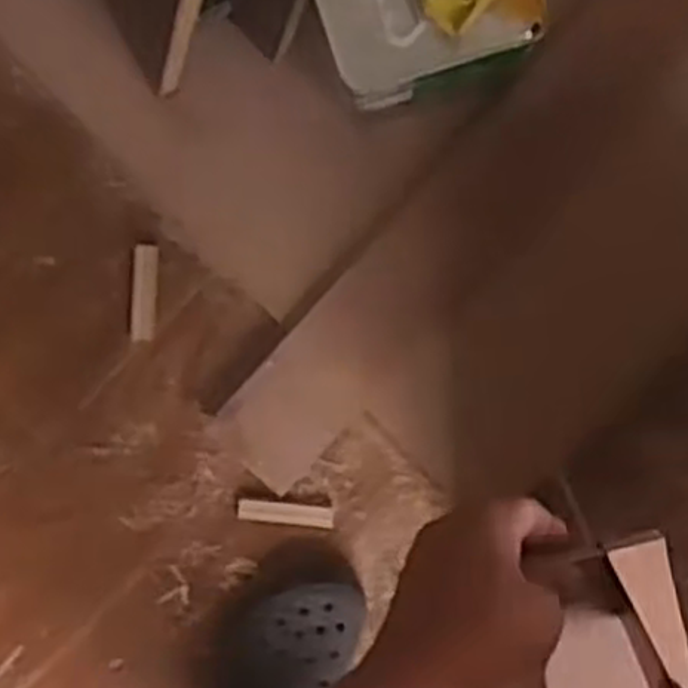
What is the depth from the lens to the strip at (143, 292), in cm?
100.8
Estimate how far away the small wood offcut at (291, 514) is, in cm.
103.0
